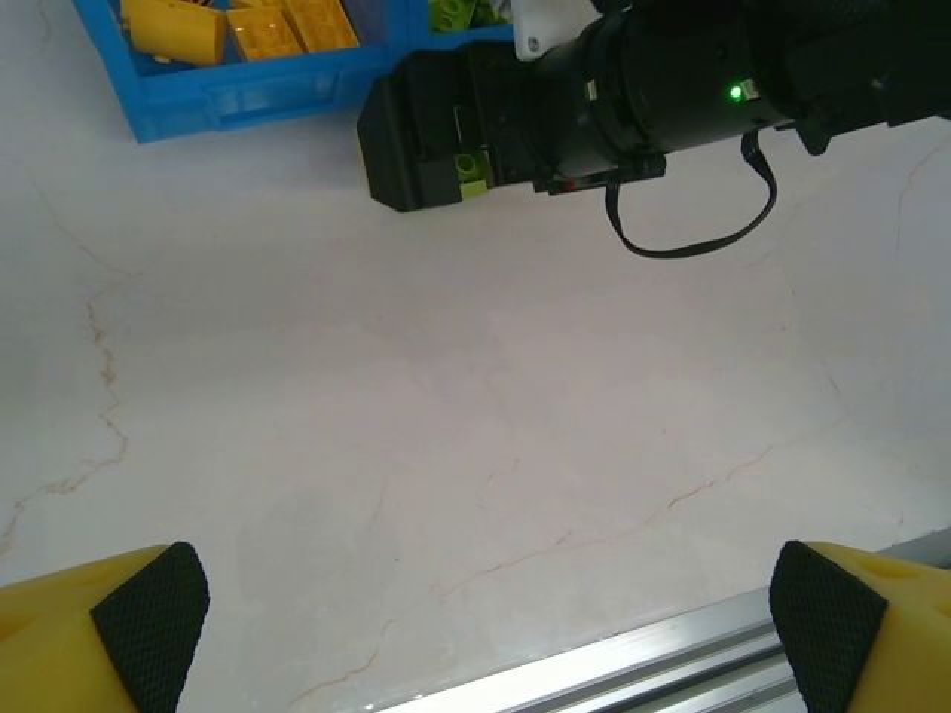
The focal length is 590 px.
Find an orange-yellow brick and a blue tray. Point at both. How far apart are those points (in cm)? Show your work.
Orange-yellow brick: at (318, 21), depth: about 35.4 cm
Blue tray: at (170, 100), depth: about 29.0 cm
Gap in the image plane: about 9.5 cm
Depth gap = 35.4 - 29.0 = 6.4 cm
Straight-line distance = sqrt(gap in the image plane^2 + depth gap^2) = sqrt(9.5^2 + 6.4^2) = 11.5 cm
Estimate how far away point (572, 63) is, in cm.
22.6
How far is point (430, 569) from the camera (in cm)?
32.2
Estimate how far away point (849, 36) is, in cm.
14.7
